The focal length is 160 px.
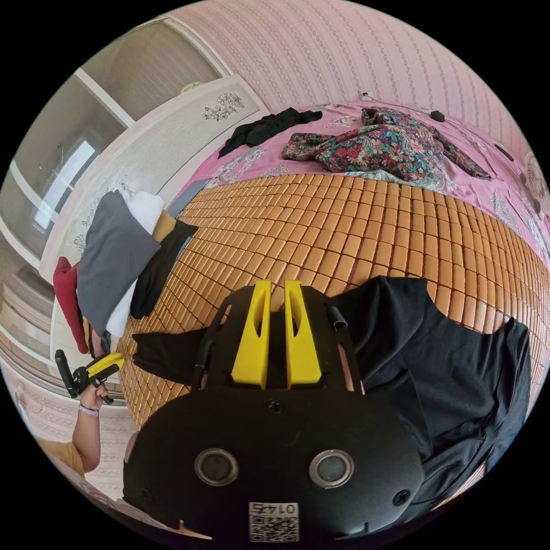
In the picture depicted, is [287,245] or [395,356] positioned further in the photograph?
[287,245]

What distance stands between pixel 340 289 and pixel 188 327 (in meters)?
0.269

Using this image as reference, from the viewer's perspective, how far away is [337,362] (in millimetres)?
61

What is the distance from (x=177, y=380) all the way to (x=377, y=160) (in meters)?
0.562

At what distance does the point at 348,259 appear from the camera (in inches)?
8.02

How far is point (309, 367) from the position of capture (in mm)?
60

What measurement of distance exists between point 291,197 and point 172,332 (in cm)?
37.3

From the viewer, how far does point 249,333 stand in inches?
2.95

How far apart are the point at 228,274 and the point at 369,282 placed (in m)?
0.222

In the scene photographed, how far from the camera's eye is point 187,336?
0.839 ft

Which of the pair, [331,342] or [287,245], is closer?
[331,342]

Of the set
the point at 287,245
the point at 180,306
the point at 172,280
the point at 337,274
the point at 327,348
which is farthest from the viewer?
the point at 172,280

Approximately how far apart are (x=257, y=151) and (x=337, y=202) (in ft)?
1.764

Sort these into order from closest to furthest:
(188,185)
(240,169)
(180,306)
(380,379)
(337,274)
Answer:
(380,379) → (337,274) → (180,306) → (240,169) → (188,185)

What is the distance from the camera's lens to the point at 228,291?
0.260 metres

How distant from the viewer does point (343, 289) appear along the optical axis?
19.1 cm

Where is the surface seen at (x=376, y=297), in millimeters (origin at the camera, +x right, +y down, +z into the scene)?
(109, 19, 152)

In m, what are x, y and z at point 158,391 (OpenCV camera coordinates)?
(-0.245, 0.234, 0.233)

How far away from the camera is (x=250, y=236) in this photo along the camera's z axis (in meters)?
0.300

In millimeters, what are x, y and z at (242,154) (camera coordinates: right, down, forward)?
(-153, -586, 606)

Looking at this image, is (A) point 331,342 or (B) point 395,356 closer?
(A) point 331,342

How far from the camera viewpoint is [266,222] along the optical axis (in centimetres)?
29.8

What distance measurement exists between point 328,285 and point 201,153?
3.400 feet
